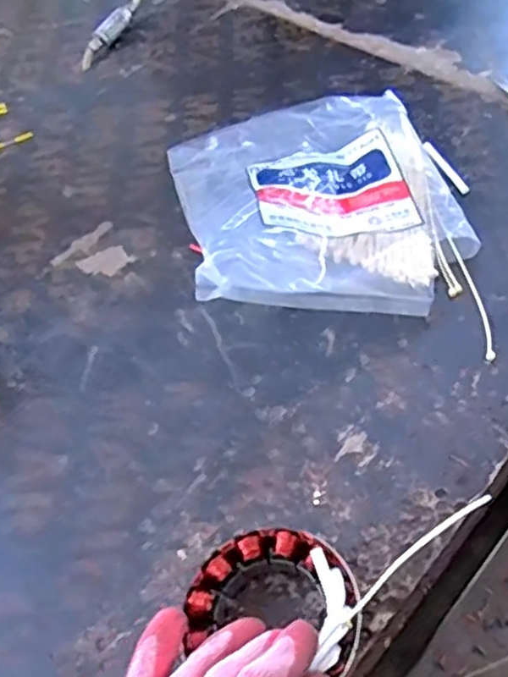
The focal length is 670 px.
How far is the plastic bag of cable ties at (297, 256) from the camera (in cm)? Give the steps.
Endpoints: (180, 203), (458, 203)
True span ≈ 20.9 cm
Apparent span = 458 - 180 = 278 px
Distance from the camera = focal length * true span / apparent span = 670 * 20.9 / 278 = 50.4 cm
